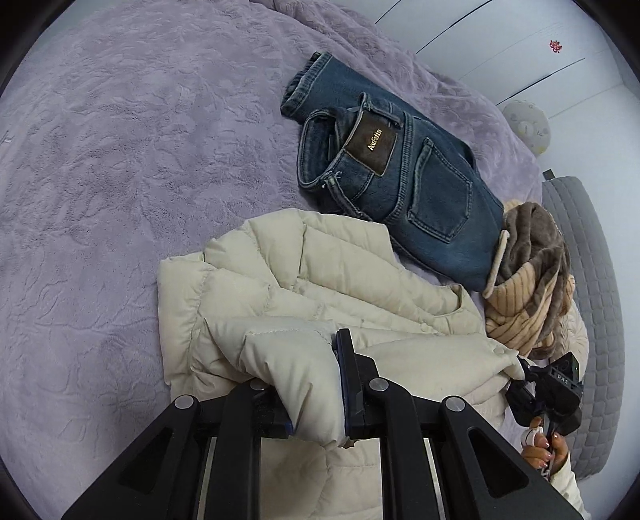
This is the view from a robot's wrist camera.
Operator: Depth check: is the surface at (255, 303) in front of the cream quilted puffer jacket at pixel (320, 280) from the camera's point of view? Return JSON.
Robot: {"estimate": true}
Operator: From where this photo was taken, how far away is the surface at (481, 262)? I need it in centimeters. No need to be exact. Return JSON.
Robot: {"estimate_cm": 35}
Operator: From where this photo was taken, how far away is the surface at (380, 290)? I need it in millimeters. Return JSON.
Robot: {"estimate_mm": 212}
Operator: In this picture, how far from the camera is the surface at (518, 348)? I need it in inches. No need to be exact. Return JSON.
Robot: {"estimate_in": 14}
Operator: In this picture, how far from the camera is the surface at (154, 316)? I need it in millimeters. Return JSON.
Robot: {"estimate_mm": 138}
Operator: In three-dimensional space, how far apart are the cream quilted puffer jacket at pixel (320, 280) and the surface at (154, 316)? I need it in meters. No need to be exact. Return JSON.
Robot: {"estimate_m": 0.13}
